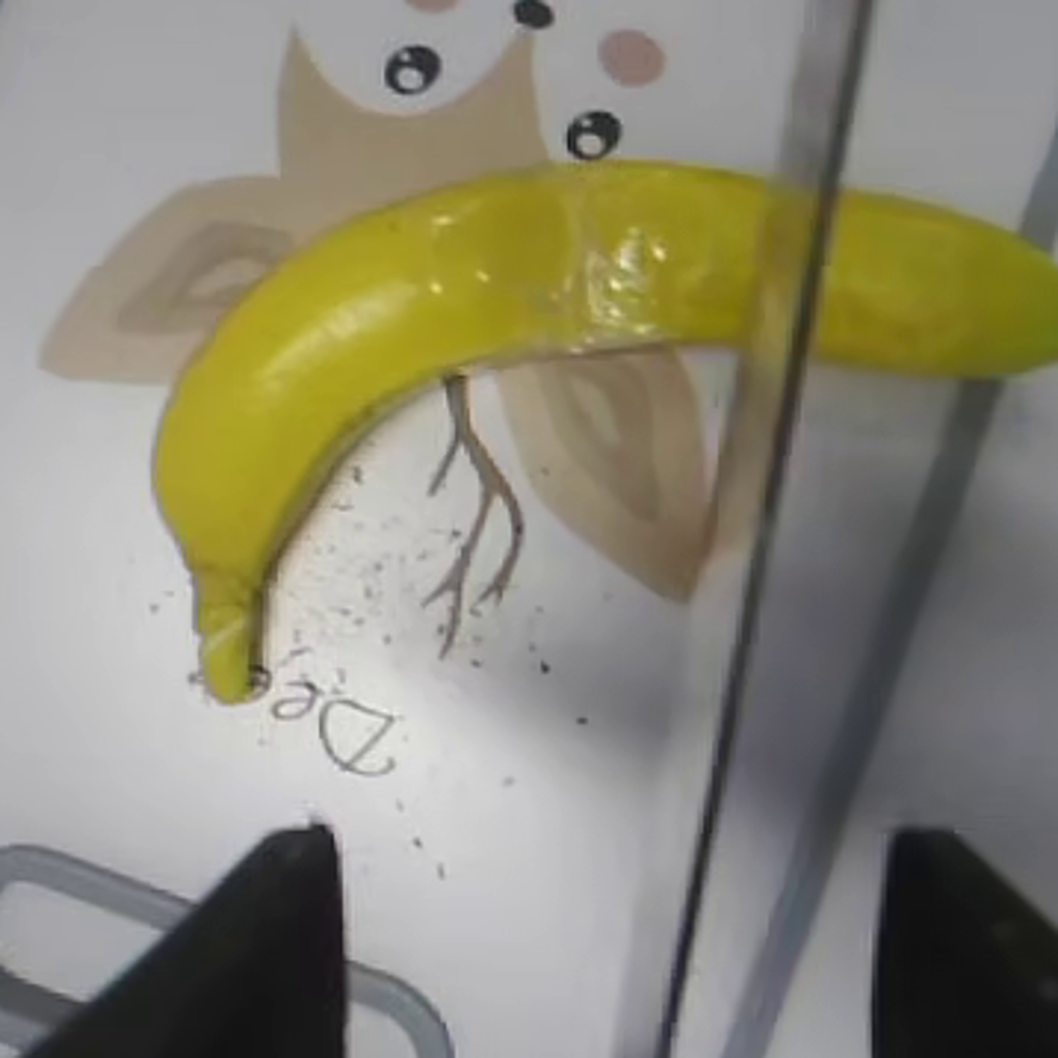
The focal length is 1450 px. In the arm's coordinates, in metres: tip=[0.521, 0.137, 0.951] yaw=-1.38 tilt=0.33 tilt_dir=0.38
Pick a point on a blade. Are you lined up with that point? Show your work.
Blade: at (784, 308)
Spot straight below the gripper: (653, 683)
Error right in the image: about 0.023 m
Error up in the image: about 0.072 m
Image right, in the arm's axes = (cos(yaw), sin(yaw)) = (cos(-1.38), sin(-1.38)) = (0.190, -0.982)
Image up, in the arm's axes = (-sin(yaw), cos(yaw)) = (0.982, 0.190)
Move = error right * image right + error up * image up = 0.023 * (0.190, -0.982) + 0.072 * (0.982, 0.190) = (0.075, -0.009) m
Target = tip + move = (0.521, 0.137) + (0.075, -0.009) = (0.596, 0.128) m
Distance to move = sqrt(0.075^2 + (-0.009)^2) = 0.076 m
Lined up (within 0.02 m)? 0.076 >= 0.02, so no
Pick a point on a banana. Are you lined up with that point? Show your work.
Banana: at (580, 258)
Spot straight below the gripper: (653, 683)
Error right in the image: about -0.014 m
Error up in the image: about 0.081 m
Image right, in the arm's axes = (cos(yaw), sin(yaw)) = (cos(-1.38), sin(-1.38)) = (0.190, -0.982)
Image up, in the arm's axes = (-sin(yaw), cos(yaw)) = (0.982, 0.190)
Move = error right * image right + error up * image up = -0.014 * (0.190, -0.982) + 0.081 * (0.982, 0.190) = (0.077, 0.029) m
Target = tip + move = (0.521, 0.137) + (0.077, 0.029) = (0.598, 0.166) m
Distance to move = sqrt(0.077^2 + 0.029^2) = 0.082 m
Lined up (within 0.02 m)? 0.082 >= 0.02, so no
